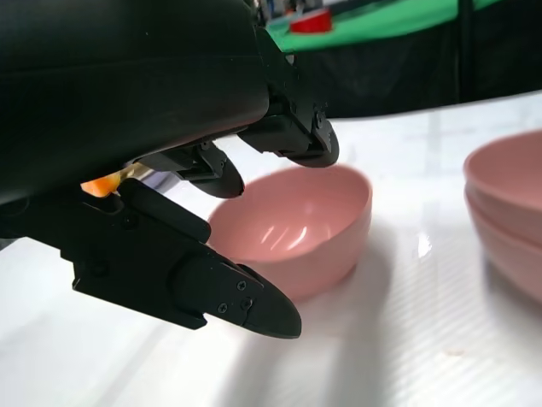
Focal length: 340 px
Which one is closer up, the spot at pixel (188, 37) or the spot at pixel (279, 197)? spot at pixel (188, 37)
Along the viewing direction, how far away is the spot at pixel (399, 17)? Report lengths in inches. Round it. 25
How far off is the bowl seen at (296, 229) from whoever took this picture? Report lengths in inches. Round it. 11
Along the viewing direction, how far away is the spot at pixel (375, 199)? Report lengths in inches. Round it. 12
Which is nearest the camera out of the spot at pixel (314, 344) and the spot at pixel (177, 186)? spot at pixel (314, 344)
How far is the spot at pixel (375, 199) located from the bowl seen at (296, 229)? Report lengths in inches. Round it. 3
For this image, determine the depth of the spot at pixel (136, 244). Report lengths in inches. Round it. 4
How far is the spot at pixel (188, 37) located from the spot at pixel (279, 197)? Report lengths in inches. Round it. 8
